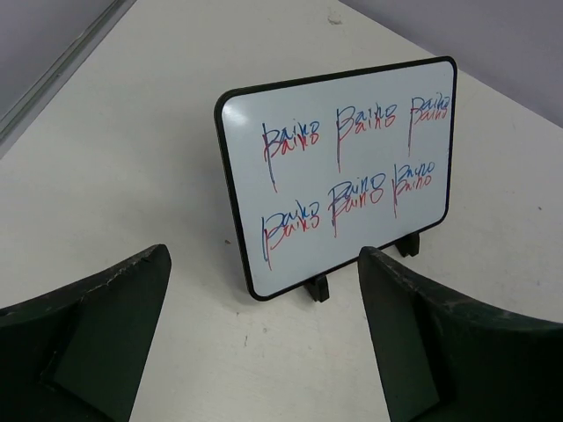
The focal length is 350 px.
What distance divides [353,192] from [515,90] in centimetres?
51.0

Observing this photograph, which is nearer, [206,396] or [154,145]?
[206,396]

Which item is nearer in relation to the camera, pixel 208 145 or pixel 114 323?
pixel 114 323

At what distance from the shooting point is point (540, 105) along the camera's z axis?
65.8 centimetres

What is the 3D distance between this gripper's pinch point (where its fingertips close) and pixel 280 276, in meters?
0.22

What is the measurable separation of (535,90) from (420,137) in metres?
0.42

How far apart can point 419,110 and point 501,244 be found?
0.917 feet

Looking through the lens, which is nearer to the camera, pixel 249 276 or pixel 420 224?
pixel 249 276

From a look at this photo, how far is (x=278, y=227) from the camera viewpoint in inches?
13.46

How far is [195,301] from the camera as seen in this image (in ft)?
1.20

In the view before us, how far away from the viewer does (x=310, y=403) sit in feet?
1.19

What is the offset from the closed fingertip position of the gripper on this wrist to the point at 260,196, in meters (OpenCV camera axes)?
(-0.008, -0.033, 0.173)

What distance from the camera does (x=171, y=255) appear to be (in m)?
0.37

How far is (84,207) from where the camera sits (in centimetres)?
36.4

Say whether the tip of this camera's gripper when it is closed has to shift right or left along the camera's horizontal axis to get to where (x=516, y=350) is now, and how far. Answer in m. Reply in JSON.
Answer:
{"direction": "right", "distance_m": 0.042}

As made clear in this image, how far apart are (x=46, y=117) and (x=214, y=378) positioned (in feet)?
1.12

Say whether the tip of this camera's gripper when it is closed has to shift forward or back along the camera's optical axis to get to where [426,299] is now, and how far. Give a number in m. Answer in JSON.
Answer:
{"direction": "back", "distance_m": 0.064}

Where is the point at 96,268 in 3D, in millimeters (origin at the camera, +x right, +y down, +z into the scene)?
(-181, 55, 347)

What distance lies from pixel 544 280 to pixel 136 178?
1.964 ft

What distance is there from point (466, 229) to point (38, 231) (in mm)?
547

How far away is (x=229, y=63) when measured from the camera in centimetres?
48.6

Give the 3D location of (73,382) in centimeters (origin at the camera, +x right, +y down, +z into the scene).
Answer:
(-4.8, 4.0, 8.1)

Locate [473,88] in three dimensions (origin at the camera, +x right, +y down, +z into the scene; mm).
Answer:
(368, -233, 632)

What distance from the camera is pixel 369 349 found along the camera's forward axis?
1.318 ft

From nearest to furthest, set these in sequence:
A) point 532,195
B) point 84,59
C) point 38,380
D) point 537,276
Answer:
1. point 38,380
2. point 84,59
3. point 537,276
4. point 532,195

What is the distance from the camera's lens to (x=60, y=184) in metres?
0.36

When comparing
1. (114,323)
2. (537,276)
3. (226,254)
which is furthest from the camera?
(537,276)
